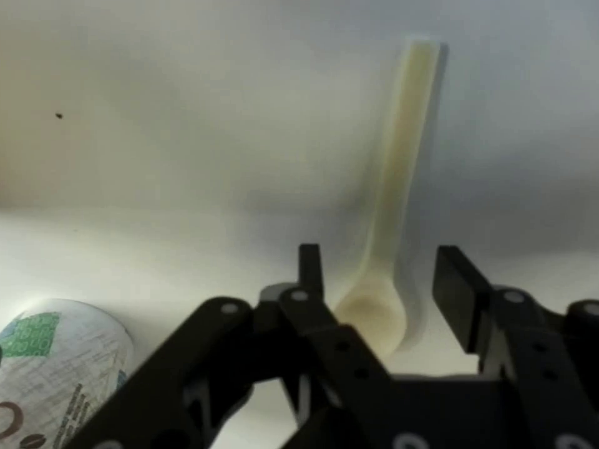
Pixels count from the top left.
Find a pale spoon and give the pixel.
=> x=394, y=193
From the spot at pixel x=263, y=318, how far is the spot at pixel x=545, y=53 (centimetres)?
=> 12.3
